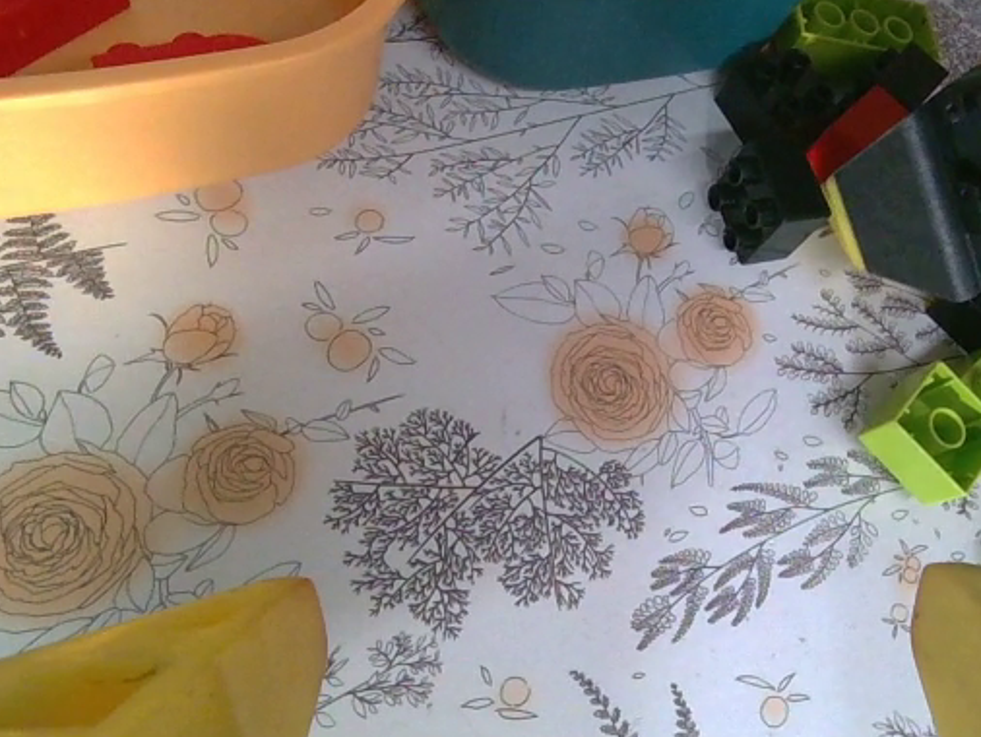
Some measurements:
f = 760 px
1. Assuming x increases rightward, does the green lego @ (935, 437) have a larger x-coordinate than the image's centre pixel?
yes
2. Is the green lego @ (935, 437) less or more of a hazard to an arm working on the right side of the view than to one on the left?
more
